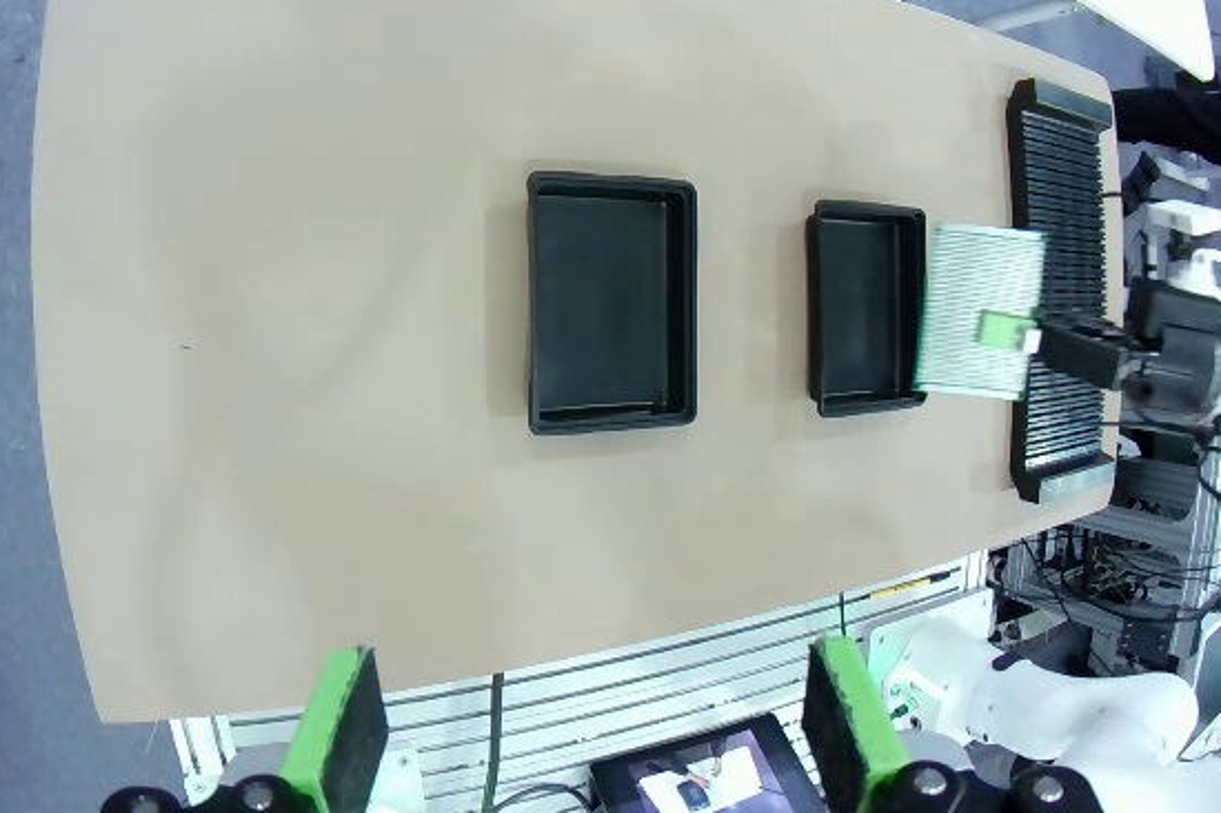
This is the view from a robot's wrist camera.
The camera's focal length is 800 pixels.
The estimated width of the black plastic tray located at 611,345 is 5.0 inches.
